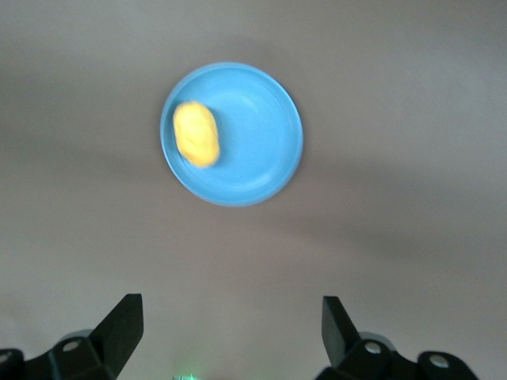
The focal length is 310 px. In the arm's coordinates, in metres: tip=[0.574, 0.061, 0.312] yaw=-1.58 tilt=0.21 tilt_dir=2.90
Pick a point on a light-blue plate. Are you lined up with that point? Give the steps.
Light-blue plate: at (256, 115)
Spot straight below the gripper: (255, 165)
Offset right in the image ~ 0.002 m
Offset up in the image ~ 0.074 m
Image right, in the arm's axes = (cos(yaw), sin(yaw)) = (cos(-1.58), sin(-1.58)) = (-0.009, -1.000)
Image up, in the arm's axes = (-sin(yaw), cos(yaw)) = (1.000, -0.009)
Move = offset right * image right + offset up * image up = 0.002 * (-0.009, -1.000) + 0.074 * (1.000, -0.009) = (0.074, -0.003) m
New position = tip + move = (0.574, 0.061) + (0.074, -0.003) = (0.648, 0.058) m
Distance to move = sqrt(0.074**2 + (-0.003)**2) = 0.074 m
Lined up (within 0.02 m)? 0.074 >= 0.02, so no
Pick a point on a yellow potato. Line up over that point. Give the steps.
Yellow potato: at (196, 132)
Spot straight below the gripper: (255, 165)
Offset right in the image ~ -0.074 m
Offset up in the image ~ 0.056 m
Image right, in the arm's axes = (cos(yaw), sin(yaw)) = (cos(-1.58), sin(-1.58)) = (-0.009, -1.000)
Image up, in the arm's axes = (-sin(yaw), cos(yaw)) = (1.000, -0.009)
Move = offset right * image right + offset up * image up = -0.074 * (-0.009, -1.000) + 0.056 * (1.000, -0.009) = (0.057, 0.073) m
New position = tip + move = (0.574, 0.061) + (0.057, 0.073) = (0.631, 0.134) m
Distance to move = sqrt(0.057**2 + 0.073**2) = 0.093 m
Lined up before moving (within 0.02 m)? 0.093 >= 0.02, so no
